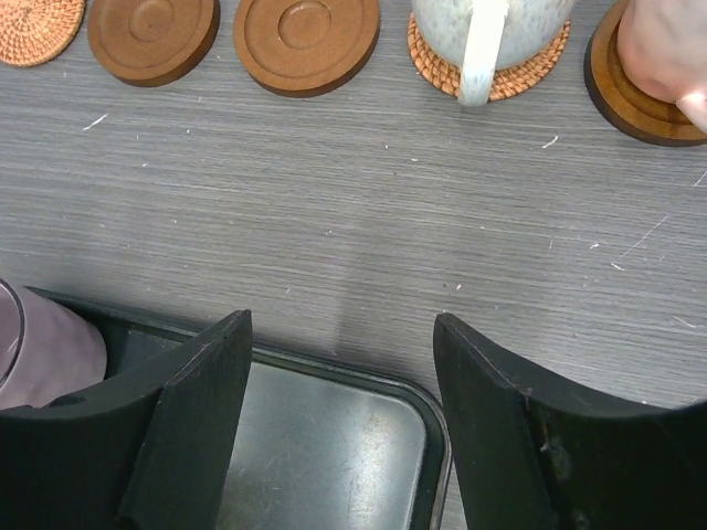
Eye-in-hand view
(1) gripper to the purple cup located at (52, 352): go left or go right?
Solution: Left
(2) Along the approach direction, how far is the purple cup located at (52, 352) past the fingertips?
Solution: 40 mm
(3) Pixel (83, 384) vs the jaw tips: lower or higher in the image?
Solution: Lower
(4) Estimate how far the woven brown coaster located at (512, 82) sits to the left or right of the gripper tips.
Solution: 111 mm right
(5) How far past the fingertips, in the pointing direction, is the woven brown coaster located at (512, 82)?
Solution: 195 mm
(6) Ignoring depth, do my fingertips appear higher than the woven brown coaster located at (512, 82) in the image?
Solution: No
